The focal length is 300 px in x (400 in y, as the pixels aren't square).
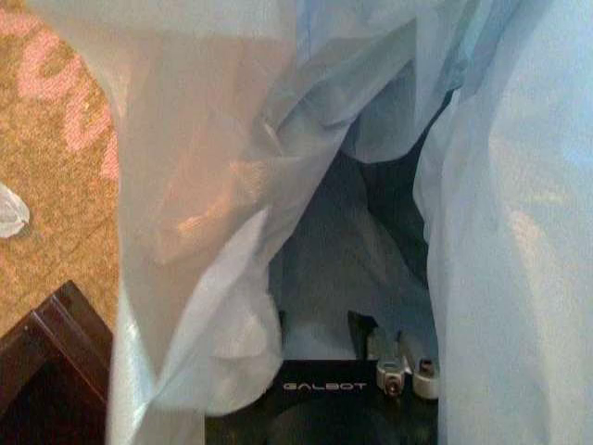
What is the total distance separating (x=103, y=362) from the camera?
36.3 cm

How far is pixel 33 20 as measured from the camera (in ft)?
1.066

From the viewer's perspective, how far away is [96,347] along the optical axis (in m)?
0.365

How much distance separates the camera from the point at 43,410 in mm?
302

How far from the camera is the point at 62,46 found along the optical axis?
32.7 centimetres
